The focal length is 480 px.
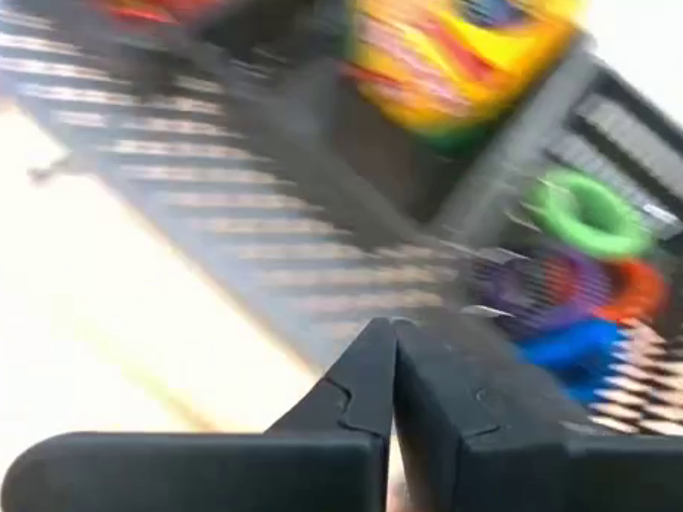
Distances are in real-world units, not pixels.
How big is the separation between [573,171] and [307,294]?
6.46 inches

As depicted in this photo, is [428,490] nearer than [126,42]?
Yes

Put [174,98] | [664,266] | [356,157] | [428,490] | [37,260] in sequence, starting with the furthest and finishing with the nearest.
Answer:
1. [37,260]
2. [664,266]
3. [356,157]
4. [174,98]
5. [428,490]

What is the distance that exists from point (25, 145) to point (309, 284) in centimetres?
23.9

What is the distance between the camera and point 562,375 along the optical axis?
0.672 ft

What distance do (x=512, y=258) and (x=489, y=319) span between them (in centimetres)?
3.4

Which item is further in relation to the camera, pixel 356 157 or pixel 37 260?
pixel 37 260

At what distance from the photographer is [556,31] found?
6.46 inches

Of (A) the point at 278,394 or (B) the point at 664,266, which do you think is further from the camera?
(A) the point at 278,394

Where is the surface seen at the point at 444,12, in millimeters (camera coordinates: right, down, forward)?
(40, -94, 181)

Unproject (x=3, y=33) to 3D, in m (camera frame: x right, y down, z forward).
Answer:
(-0.130, -0.086, 0.185)

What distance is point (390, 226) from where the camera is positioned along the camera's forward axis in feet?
0.484

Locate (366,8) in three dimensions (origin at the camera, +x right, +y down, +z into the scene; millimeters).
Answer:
(11, -106, 202)

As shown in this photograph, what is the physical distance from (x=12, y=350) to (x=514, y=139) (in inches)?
11.12

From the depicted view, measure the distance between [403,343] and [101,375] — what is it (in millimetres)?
246

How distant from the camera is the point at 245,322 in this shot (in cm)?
31.2

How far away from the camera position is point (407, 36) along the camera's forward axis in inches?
7.82

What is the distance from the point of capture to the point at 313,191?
0.187 meters

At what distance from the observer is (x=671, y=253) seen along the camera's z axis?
24.2cm

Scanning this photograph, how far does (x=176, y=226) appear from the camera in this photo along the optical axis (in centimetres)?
18.1

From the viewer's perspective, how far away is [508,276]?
8.35 inches

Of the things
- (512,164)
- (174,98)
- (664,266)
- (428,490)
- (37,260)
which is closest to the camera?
(428,490)

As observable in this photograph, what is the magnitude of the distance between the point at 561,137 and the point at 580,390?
12.8 centimetres
